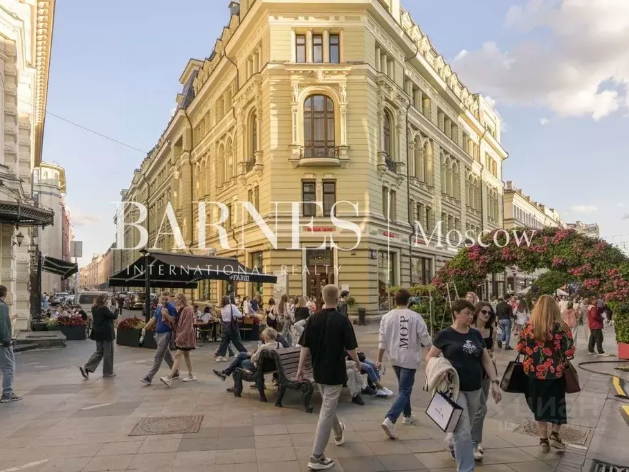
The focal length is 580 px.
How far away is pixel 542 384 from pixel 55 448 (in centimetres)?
540

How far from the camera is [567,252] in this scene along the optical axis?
14.6 metres

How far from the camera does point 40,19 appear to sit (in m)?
23.4

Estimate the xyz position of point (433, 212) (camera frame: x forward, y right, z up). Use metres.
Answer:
(40.15, 8.21, 1.60)

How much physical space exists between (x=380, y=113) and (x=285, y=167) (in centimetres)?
594

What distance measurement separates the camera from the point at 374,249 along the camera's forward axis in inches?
1165

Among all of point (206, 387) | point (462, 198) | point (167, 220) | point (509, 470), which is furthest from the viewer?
point (167, 220)

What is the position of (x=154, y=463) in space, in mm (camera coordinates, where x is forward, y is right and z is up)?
(5987, -1626, -2313)

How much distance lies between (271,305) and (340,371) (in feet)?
43.9

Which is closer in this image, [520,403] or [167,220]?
[520,403]

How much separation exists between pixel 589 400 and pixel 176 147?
4783 cm

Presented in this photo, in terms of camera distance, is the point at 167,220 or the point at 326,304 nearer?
the point at 326,304

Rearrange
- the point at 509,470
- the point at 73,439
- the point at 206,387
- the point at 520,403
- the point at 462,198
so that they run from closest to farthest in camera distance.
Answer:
the point at 509,470 → the point at 73,439 → the point at 520,403 → the point at 206,387 → the point at 462,198

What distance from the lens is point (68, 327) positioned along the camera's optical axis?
21924 mm

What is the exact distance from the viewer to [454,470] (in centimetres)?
564

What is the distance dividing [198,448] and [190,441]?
1.14 ft

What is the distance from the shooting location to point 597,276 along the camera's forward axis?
14.3 metres

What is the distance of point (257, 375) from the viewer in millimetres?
9286

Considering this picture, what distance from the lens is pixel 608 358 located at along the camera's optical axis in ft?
47.9

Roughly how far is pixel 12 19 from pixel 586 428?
1895cm

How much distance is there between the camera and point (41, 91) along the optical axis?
3417 cm

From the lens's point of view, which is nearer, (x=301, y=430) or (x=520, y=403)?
(x=301, y=430)

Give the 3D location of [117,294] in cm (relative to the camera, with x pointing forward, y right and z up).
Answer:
(5598, -1867, -555)
